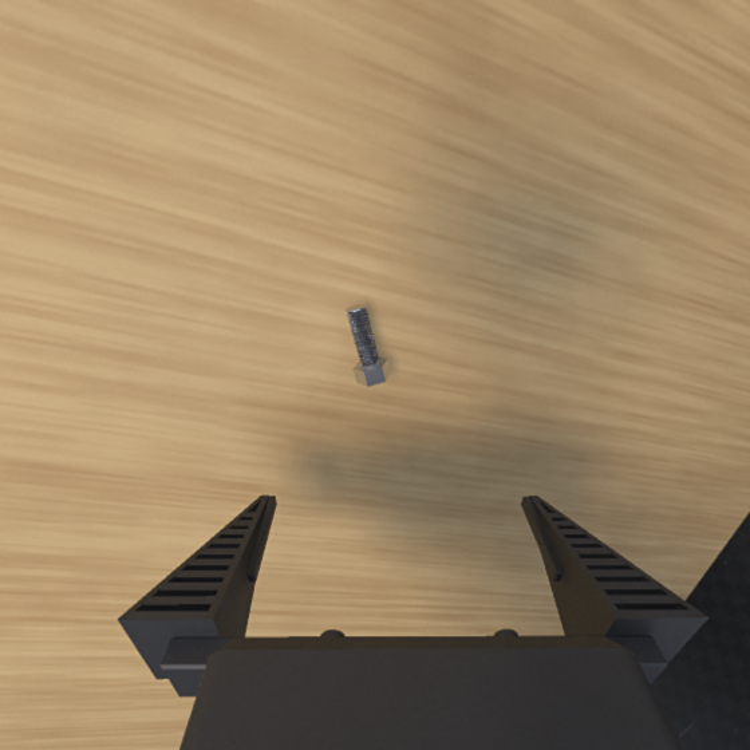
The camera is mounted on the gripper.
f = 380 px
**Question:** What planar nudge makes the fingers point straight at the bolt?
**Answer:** 1.1 cm left; 3.4 cm up

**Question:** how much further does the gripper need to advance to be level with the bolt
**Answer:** 3.9 cm

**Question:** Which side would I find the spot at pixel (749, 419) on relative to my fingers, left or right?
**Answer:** Right

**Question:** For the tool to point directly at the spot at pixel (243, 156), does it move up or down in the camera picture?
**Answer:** Up

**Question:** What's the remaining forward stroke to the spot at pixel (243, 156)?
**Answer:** 5.4 cm

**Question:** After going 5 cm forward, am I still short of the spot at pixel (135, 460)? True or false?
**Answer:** False

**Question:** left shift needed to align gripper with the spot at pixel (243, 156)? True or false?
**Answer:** True

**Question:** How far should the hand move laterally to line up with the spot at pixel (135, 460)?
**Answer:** 10.5 cm left

